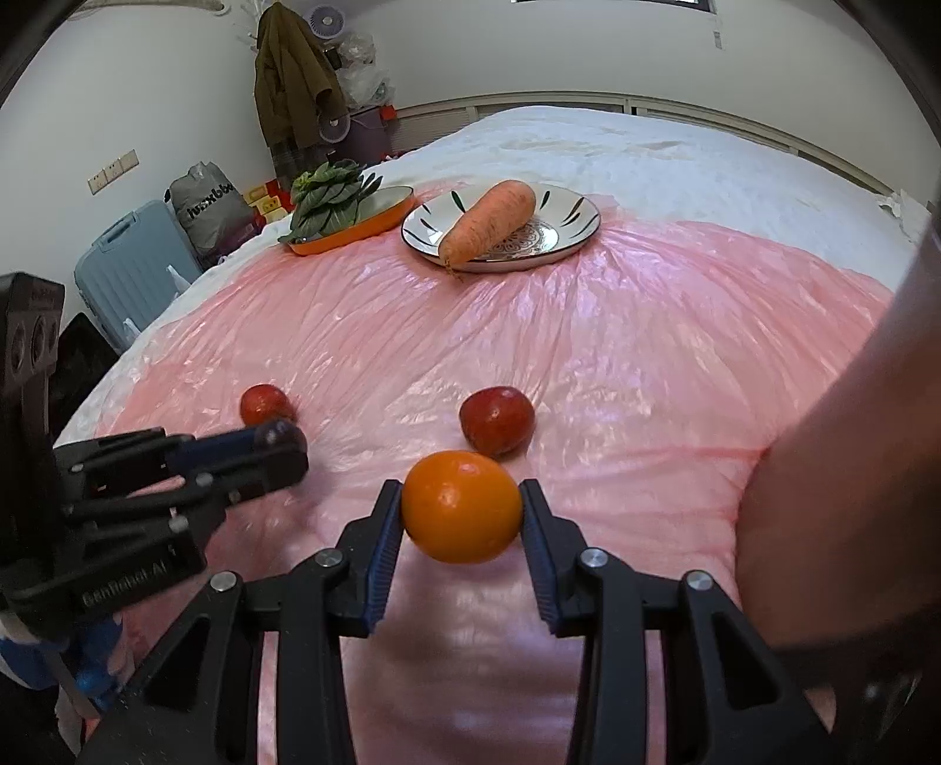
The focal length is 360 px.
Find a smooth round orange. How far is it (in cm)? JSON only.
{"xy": [462, 505], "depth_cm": 9.5}
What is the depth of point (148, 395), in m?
0.240
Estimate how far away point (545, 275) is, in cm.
24.6
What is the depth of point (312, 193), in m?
0.349
